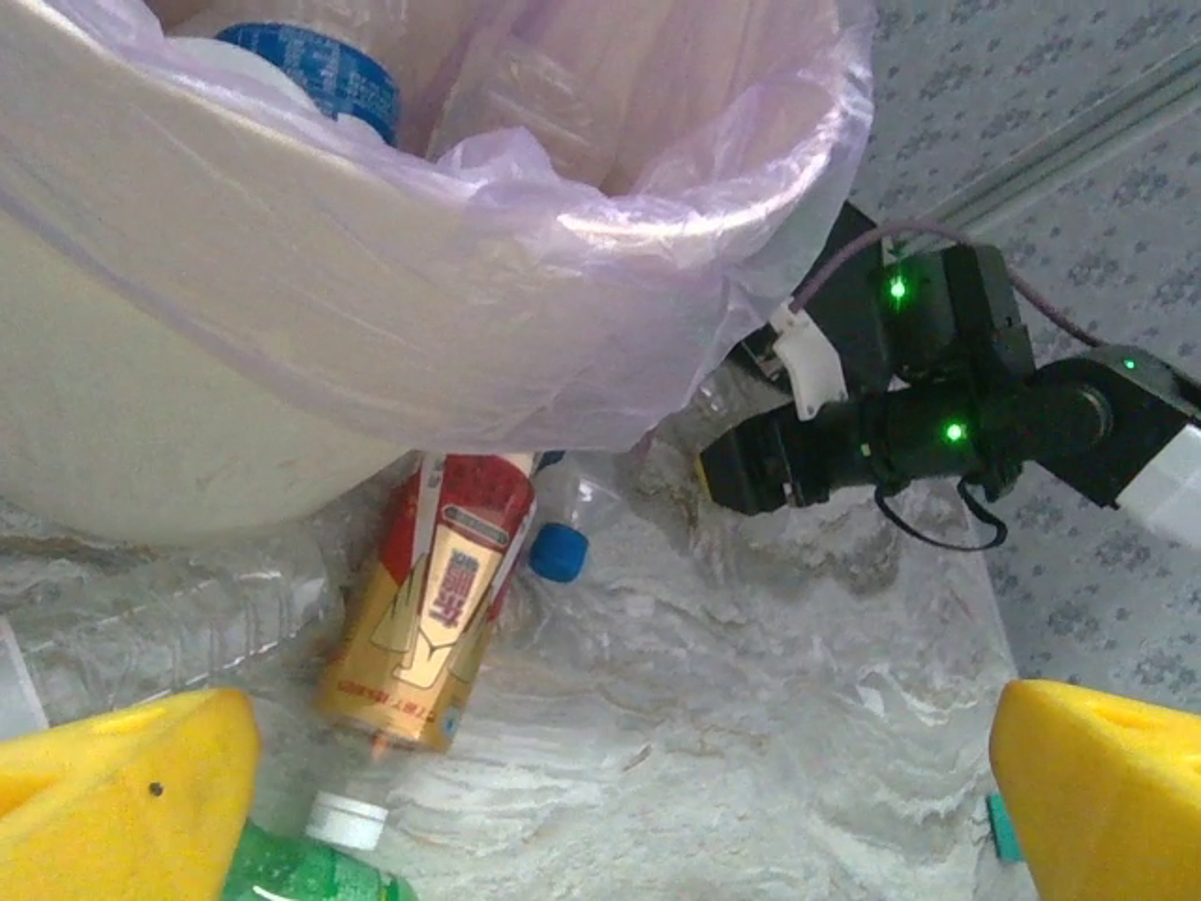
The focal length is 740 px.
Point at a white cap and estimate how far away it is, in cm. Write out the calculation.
Location: (340, 821)
Edge pixels: (309, 812), (382, 833)
Apparent size = √((382 − 309)² + (833 − 812)²) = 76 px
Actual size ≈ 3.1 cm
Distance from the camera = focal length × actual size / apparent size = 740 × 3.1 / 76 = 30.2 cm
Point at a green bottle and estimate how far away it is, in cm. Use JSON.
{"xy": [273, 868], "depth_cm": 27.5}
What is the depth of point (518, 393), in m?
0.138
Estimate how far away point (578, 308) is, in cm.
12.3
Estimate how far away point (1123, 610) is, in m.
0.722
